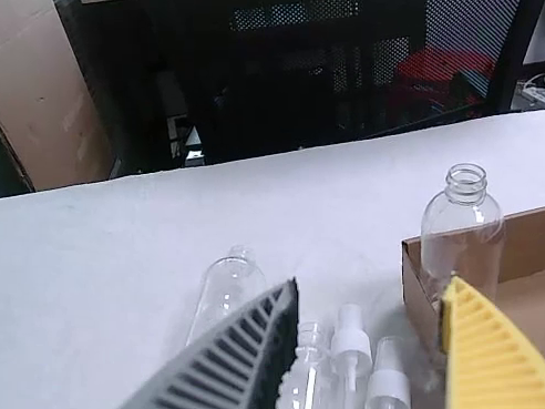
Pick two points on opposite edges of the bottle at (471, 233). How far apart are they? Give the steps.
True span ≈ 4.1 cm
Edge pixels: (421, 233), (504, 233)
Span in pixels = 504 - 421 = 83 px
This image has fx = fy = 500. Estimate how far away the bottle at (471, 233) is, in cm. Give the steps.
Distance = focal length * true span / span in pixels = 500 * 4.1 / 83 = 24.7 cm
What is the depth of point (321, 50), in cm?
58.6
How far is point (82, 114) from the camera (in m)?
1.246
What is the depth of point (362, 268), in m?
0.351
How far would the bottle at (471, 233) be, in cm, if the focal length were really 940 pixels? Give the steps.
Distance = focal length * true span / span in pixels = 940 * 4.1 / 83 = 46.4 cm
